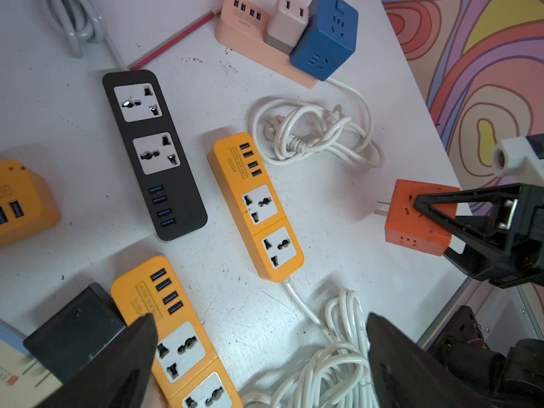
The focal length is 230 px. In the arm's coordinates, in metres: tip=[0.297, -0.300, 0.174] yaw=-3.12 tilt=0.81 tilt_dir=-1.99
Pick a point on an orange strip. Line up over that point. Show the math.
Orange strip: pixel (178, 336)
Going straight down, the gripper lands at: (195, 289)
Gap right in the image ≈ -0.018 m
Gap up in the image ≈ -0.032 m
Image right, in the arm's axes = (cos(yaw), sin(yaw)) = (cos(-3.12), sin(-3.12)) = (-1.000, -0.022)
Image up, in the arm's axes = (-sin(yaw), cos(yaw)) = (0.022, -1.000)
Move = gap right × image right + gap up × image up = -0.018 × (-1.000, -0.022) + (-0.032) × (0.022, -1.000) = (0.017, 0.032) m
Target = tip + move = (0.297, -0.300) + (0.017, 0.032) = (0.314, -0.268) m
Length of the move = √(0.017² + 0.032²) = 0.036 m
Lined up before the move (within 0.02 m)? 0.036 ≥ 0.02, so no
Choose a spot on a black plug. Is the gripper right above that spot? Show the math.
Black plug: pixel (79, 328)
Going straight down, the gripper lands at: (195, 289)
Gap right in the image ≈ -0.091 m
Gap up in the image ≈ -0.021 m
Image right, in the arm's axes = (cos(yaw), sin(yaw)) = (cos(-3.12), sin(-3.12)) = (-1.000, -0.022)
Image up, in the arm's axes = (-sin(yaw), cos(yaw)) = (0.022, -1.000)
Move = gap right × image right + gap up × image up = -0.091 × (-1.000, -0.022) + (-0.021) × (0.022, -1.000) = (0.091, 0.023) m
Target = tip + move = (0.297, -0.300) + (0.091, 0.023) = (0.388, -0.277) m
Length of the move = √(0.091² + 0.023²) = 0.094 m
Lined up (within 0.02 m)? 0.094 ≥ 0.02, so no
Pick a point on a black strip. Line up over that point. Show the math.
Black strip: pixel (154, 151)
Going straight down, the gripper lands at: (195, 289)
Gap right in the image ≈ -0.052 m
Gap up in the image ≈ 0.123 m
Image right, in the arm's axes = (cos(yaw), sin(yaw)) = (cos(-3.12), sin(-3.12)) = (-1.000, -0.022)
Image up, in the arm's axes = (-sin(yaw), cos(yaw)) = (0.022, -1.000)
Move = gap right × image right + gap up × image up = -0.052 × (-1.000, -0.022) + 0.123 × (0.022, -1.000) = (0.055, -0.122) m
Target = tip + move = (0.297, -0.300) + (0.055, -0.122) = (0.352, -0.422) m
Length of the move = √(0.055² + (-0.122)²) = 0.134 m
Lined up before the move (within 0.02 m)? 0.134 ≥ 0.02, so no
